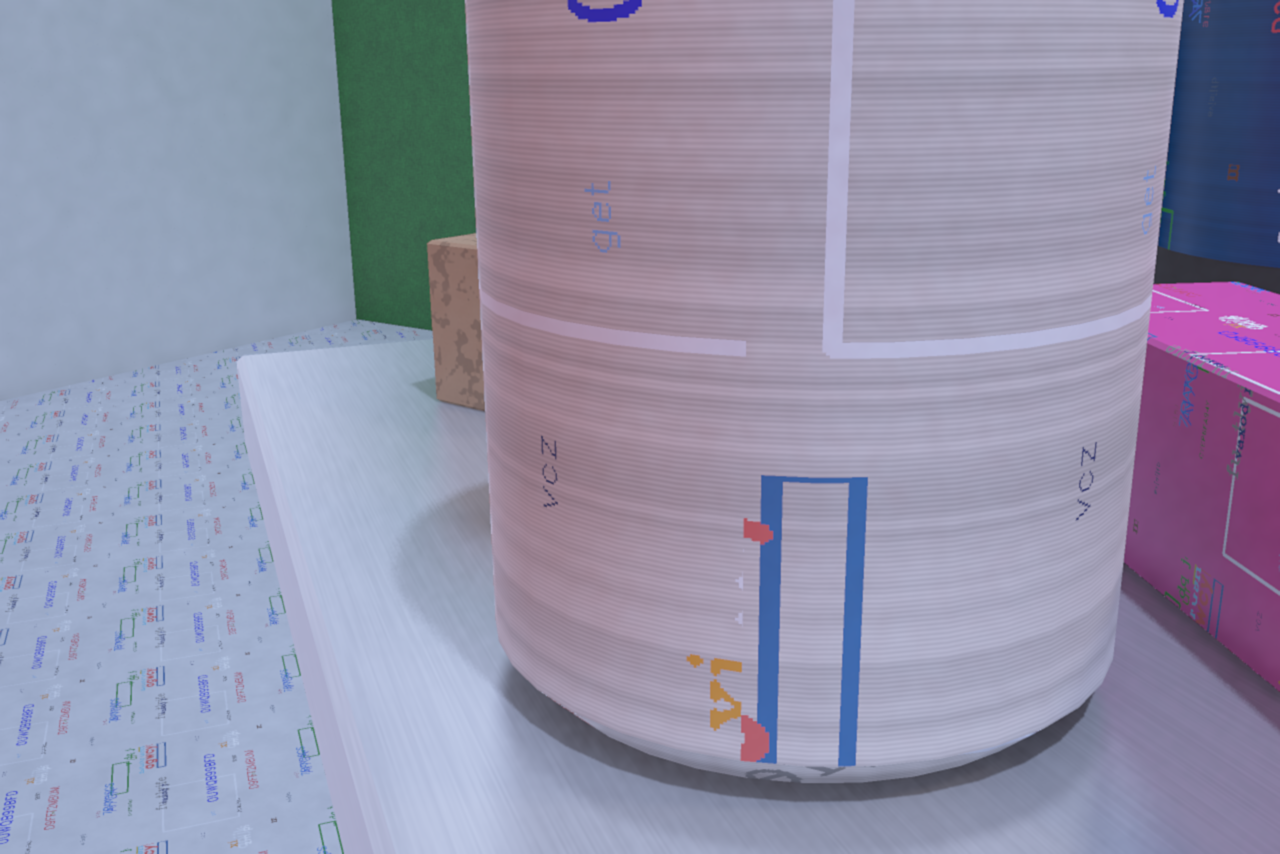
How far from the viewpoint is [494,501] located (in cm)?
16.7

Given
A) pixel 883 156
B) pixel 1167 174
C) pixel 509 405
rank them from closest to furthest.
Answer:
pixel 883 156 < pixel 509 405 < pixel 1167 174

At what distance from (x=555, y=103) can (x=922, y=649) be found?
73 mm

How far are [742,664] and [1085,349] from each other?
5.2 centimetres

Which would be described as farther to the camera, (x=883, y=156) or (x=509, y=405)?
(x=509, y=405)

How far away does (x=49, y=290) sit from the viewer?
3498 mm

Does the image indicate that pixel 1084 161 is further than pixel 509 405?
No

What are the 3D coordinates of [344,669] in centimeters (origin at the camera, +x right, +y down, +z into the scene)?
(-4.3, 3.5, 18.0)

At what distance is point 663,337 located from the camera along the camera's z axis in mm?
133

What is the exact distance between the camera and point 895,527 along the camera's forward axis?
0.441 feet

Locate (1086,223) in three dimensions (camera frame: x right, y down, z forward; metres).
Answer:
(0.048, -0.022, 0.133)

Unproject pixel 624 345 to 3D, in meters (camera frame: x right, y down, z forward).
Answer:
(-0.002, -0.009, 0.136)

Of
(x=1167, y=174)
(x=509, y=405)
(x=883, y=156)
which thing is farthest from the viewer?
(x=1167, y=174)

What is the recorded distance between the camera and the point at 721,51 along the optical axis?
12.3 cm

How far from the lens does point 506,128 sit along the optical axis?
0.143 m

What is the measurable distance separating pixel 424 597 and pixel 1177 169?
19.9 cm

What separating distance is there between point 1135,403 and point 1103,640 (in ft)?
0.100

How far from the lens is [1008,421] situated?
0.441 ft

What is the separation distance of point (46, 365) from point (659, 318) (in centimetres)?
379.3

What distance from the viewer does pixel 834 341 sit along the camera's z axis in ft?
0.422

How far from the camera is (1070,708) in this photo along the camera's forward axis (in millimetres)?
154

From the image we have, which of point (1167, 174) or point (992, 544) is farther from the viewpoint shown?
point (1167, 174)

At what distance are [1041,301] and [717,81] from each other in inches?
1.64
